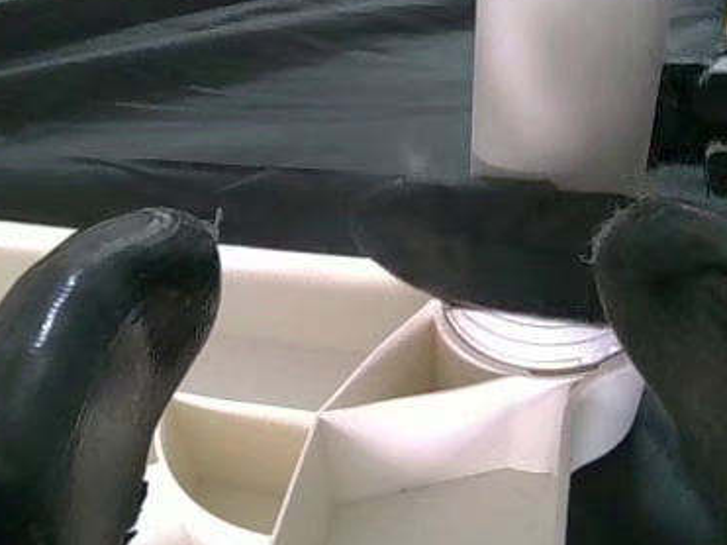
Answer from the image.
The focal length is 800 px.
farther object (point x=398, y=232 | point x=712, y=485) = point x=398, y=232
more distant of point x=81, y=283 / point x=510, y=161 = point x=510, y=161
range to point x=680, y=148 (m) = 0.14
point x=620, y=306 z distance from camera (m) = 0.10
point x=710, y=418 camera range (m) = 0.08
